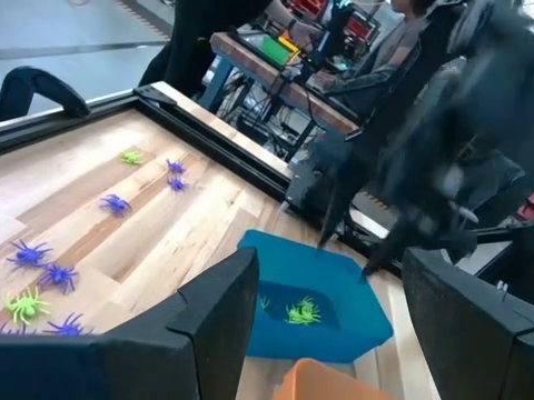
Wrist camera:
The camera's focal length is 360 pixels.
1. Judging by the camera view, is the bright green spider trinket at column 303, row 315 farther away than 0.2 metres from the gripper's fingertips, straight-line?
yes
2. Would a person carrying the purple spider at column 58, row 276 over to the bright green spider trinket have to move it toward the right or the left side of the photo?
right
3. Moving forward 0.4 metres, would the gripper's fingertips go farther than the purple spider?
yes
